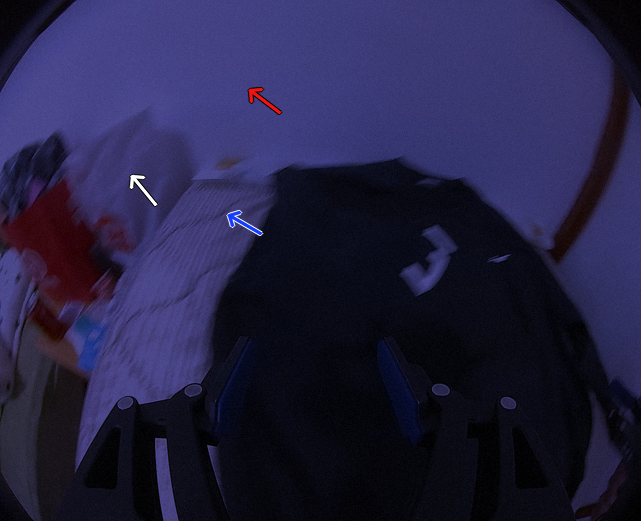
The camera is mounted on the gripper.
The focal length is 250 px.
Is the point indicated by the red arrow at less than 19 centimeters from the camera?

No.

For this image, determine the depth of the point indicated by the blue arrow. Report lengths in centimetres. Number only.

33.0

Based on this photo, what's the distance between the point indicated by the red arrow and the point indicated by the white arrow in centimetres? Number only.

24.5

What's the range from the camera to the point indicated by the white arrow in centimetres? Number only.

30.2

